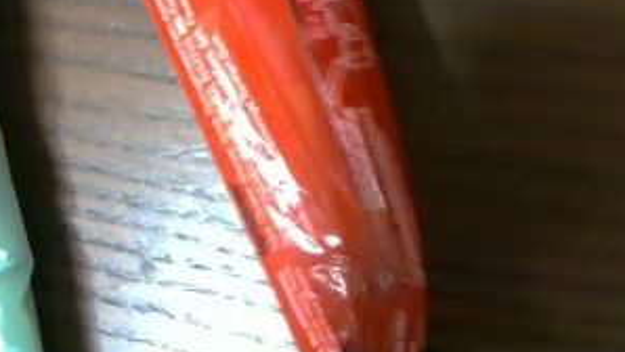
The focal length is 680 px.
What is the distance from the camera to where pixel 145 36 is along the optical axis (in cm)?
10.3

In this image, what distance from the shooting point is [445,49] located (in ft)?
0.305

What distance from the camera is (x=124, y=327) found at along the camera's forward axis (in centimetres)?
11.4

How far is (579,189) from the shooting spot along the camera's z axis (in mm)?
93

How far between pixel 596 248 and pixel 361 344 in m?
0.036

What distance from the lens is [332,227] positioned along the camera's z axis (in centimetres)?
9.3

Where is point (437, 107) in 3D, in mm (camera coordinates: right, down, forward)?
(18, -10, 95)

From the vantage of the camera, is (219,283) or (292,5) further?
(219,283)

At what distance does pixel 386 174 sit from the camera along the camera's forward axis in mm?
90

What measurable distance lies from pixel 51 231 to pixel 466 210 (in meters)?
0.066

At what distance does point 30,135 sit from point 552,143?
0.079 meters

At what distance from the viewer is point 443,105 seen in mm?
95

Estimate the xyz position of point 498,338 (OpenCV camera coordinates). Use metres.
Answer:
(0.028, 0.024, 0.100)

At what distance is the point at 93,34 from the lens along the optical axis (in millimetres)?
104

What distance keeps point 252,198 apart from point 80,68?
0.034m

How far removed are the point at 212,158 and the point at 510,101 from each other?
4.3 centimetres

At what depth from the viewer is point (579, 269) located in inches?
3.76

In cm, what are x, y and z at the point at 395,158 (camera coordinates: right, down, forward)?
(1.1, -0.2, 9.1)
